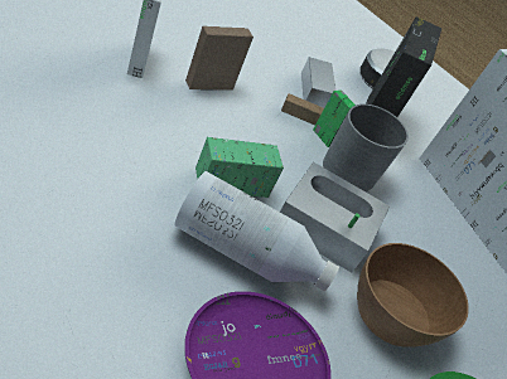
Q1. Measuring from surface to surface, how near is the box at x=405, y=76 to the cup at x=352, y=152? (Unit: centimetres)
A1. 3.9

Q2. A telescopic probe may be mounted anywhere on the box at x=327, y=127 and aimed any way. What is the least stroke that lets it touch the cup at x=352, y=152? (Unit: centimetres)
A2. 0.7

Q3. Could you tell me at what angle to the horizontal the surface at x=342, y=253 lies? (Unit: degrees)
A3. 90

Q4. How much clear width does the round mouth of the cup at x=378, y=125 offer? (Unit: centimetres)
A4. 7.5

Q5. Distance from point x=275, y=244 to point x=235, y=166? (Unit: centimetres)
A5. 12.2

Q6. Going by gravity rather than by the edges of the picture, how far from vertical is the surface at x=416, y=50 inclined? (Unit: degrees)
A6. 89

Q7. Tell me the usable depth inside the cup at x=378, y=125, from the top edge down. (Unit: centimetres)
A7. 7.5

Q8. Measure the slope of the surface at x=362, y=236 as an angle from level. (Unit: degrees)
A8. 0

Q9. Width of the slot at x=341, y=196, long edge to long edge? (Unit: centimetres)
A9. 3.3

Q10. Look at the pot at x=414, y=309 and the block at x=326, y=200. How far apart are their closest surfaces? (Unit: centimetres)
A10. 0.6

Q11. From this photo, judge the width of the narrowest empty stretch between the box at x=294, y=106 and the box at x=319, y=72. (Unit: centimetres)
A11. 1.8

